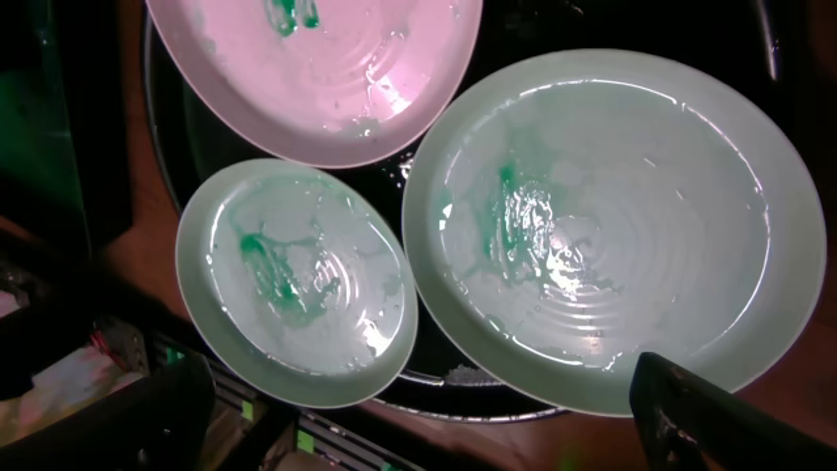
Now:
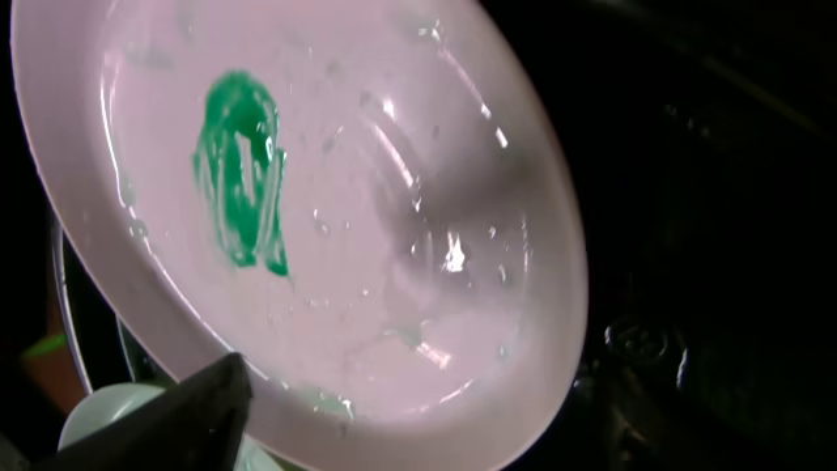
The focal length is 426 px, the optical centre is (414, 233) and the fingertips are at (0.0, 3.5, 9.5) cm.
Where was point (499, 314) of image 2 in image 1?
out of view
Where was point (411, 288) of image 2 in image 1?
out of view
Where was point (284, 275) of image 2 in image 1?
[315, 27]
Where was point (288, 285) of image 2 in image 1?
[318, 35]
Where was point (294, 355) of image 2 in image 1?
[330, 98]
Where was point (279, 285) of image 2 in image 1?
[312, 35]
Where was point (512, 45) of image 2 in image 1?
out of view
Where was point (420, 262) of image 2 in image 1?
out of view
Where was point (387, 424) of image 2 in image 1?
[402, 113]
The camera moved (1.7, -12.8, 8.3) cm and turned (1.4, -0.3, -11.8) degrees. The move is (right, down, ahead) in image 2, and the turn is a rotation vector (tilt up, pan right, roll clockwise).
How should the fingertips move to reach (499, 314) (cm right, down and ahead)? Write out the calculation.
Match in image 1: out of view, so can't triangulate
Estimated depth ≈ 11.5 cm
Right of the camera = (x − centre x) × depth ÷ focal length = (499 − 414) × 11.5 ÷ 426 = 2.3 cm
Down from the camera = (y − centre y) × depth ÷ focal length = (314 − 233) × 11.5 ÷ 426 = 2.2 cm
From the fingertips = (right, down, depth) − fingertips = (2.3, 2.2, 11.5) − (0.0, 3.5, 9.5) = (2.3, -1.3, 2.0) cm
If I closed now, would that point be between the fingertips? no
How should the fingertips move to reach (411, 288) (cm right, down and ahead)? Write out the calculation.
Match in image 1: out of view, so can't triangulate
Estimated depth ≈ 12.6 cm
Right of the camera = (x − centre x) × depth ÷ focal length = (411 − 414) × 12.6 ÷ 426 = -0.1 cm
Down from the camera = (y − centre y) × depth ÷ focal length = (288 − 233) × 12.6 ÷ 426 = 1.6 cm
From the fingertips = (right, down, depth) − fingertips = (-0.1, 1.6, 12.6) − (0.0, 3.5, 9.5) = (-0.1, -1.9, 3.1) cm
If I closed now, would that point be between the fingertips? no
